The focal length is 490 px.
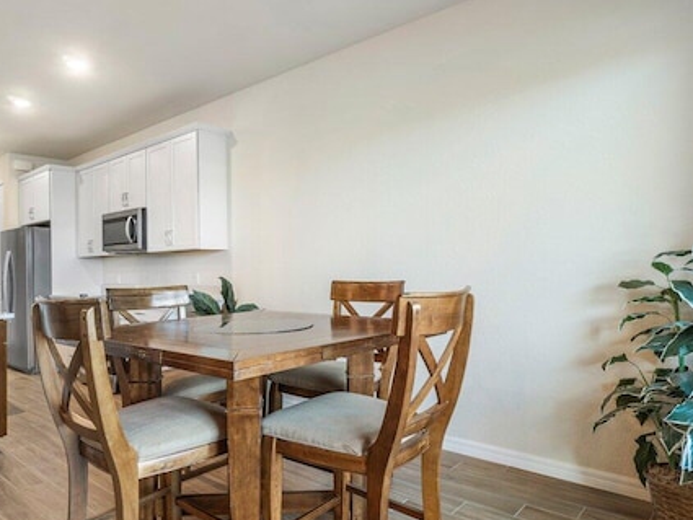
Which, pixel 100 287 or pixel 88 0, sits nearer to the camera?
pixel 88 0

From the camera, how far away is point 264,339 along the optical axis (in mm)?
1614

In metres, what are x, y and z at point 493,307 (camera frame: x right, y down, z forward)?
(0.80, 0.27, 2.79)

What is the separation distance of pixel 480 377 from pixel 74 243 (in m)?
4.75

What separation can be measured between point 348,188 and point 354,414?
82.6 inches

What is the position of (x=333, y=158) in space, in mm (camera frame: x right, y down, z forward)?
(-105, -696, 3491)

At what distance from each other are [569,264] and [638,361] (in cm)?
53

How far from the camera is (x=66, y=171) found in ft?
17.5

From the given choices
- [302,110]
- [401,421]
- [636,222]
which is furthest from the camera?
[302,110]

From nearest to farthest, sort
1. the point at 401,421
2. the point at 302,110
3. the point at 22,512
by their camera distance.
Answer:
the point at 401,421 → the point at 22,512 → the point at 302,110

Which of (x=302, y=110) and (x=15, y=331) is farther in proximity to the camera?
(x=15, y=331)

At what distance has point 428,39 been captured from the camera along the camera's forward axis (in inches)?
122

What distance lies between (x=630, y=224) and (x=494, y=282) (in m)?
0.68

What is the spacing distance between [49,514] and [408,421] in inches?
68.7

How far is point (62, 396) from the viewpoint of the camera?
55.4 inches

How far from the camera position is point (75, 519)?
1.42 meters

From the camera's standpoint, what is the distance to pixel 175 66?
3613 mm

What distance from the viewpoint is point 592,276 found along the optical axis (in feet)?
8.21

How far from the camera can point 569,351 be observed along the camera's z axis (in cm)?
255

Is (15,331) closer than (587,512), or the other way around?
(587,512)

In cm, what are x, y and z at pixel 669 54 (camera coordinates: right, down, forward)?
(140, -89, 237)

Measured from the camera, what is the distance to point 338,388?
212cm

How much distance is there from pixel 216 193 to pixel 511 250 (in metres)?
2.45
